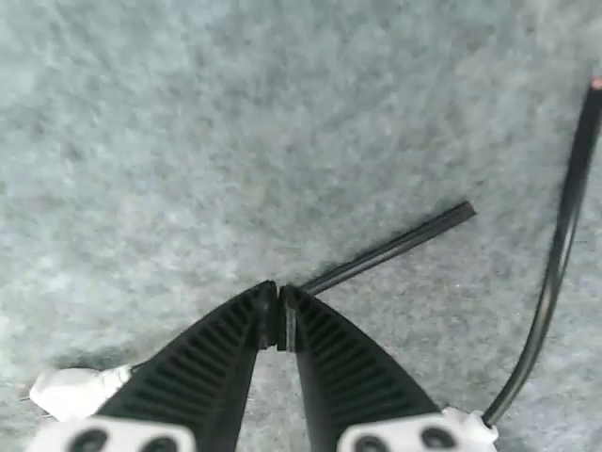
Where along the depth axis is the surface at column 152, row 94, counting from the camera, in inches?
About 5.1 inches.
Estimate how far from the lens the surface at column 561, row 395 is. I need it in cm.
About 16.9 centimetres.
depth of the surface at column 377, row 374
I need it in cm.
About 9.2 centimetres.
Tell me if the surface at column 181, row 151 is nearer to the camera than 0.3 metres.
Yes.
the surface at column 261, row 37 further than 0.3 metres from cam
No.
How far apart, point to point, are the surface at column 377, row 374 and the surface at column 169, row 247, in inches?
About 3.5 inches.
